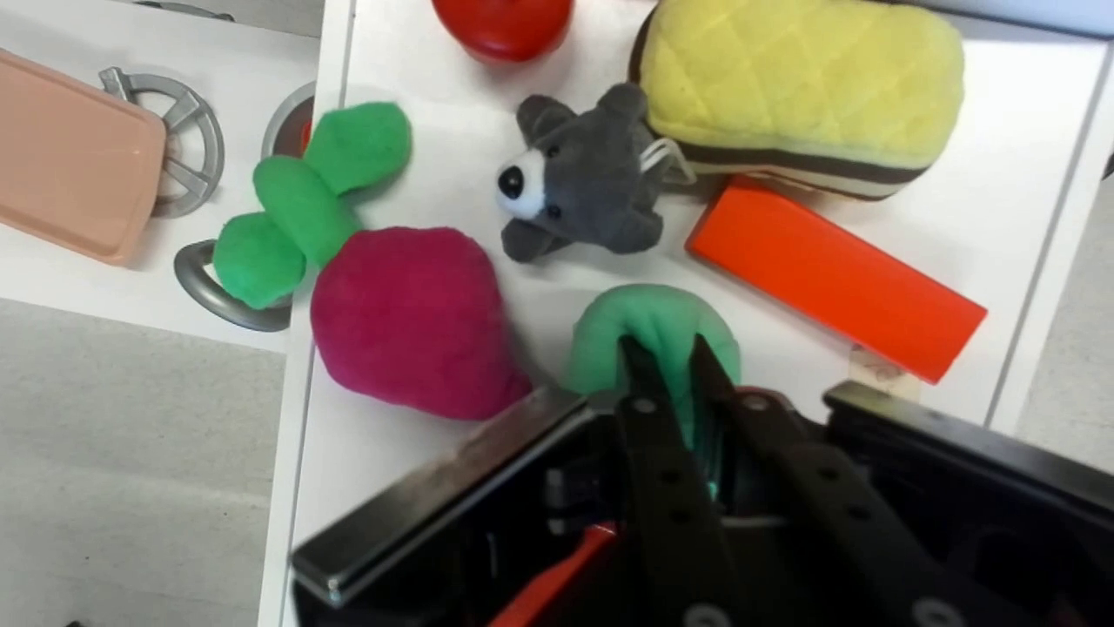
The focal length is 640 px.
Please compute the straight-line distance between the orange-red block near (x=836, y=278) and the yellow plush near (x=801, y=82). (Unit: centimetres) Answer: 7 cm
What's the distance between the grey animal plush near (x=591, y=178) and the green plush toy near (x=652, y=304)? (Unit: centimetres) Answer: 4 cm
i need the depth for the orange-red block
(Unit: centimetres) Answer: 20 cm
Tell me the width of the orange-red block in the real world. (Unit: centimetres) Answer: 3 cm
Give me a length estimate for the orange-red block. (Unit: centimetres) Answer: 9 cm
